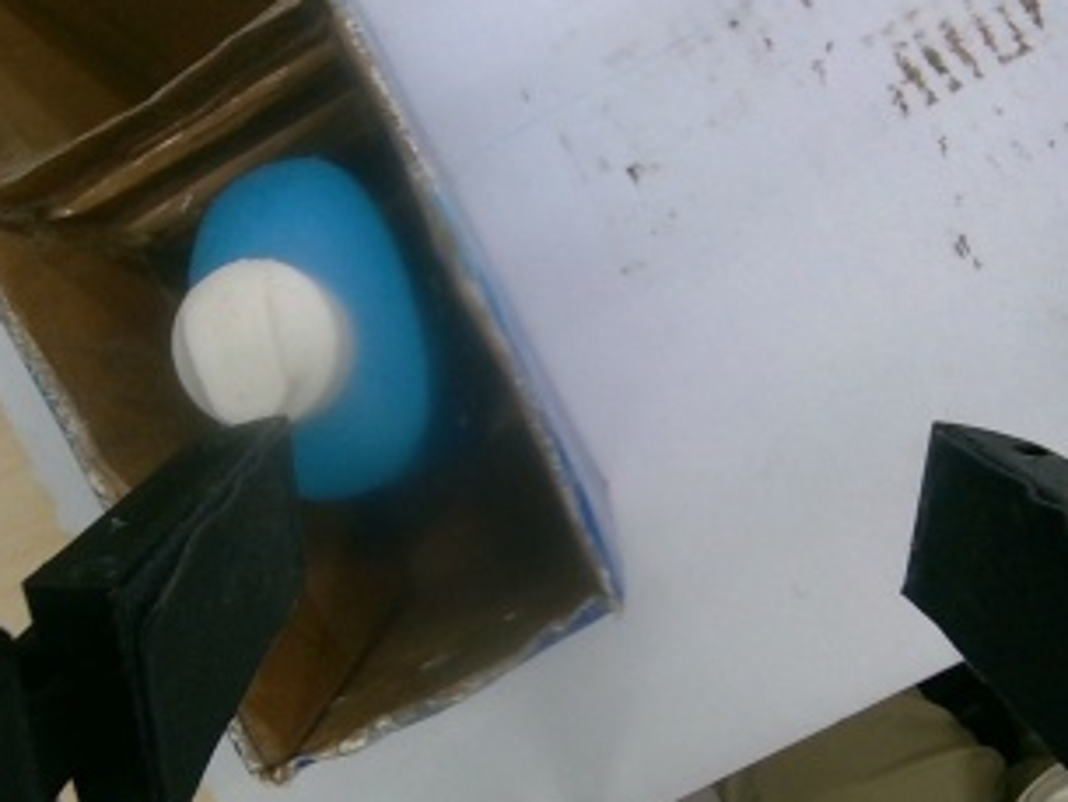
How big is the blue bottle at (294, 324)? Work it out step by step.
True size ≈ 7.7 cm
Edge pixels: (228, 193), (376, 488)
Apparent size = sqrt((376 - 228)^2 + (488 - 193)^2) = 330 px
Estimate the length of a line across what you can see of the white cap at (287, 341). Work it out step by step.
True size ≈ 3.3 cm
Edge pixels: (173, 341), (351, 341)
Apparent size = 351 - 173 = 178 px
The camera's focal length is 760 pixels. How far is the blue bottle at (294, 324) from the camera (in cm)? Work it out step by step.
Distance = focal length * true size / apparent size = 760 * 7.7 / 330 = 17.7 cm
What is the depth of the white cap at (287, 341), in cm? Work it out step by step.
Distance = focal length * true size / apparent size = 760 * 3.3 / 178 = 14.1 cm
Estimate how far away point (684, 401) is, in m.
0.333
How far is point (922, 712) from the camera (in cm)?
49.7
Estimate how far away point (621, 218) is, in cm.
33.1
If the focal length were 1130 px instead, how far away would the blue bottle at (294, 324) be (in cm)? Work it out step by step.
Distance = focal length * true size / apparent size = 1130 * 7.7 / 330 = 26.4 cm
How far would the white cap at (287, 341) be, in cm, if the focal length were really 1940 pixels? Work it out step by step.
Distance = focal length * true size / apparent size = 1940 * 3.3 / 178 = 36.0 cm
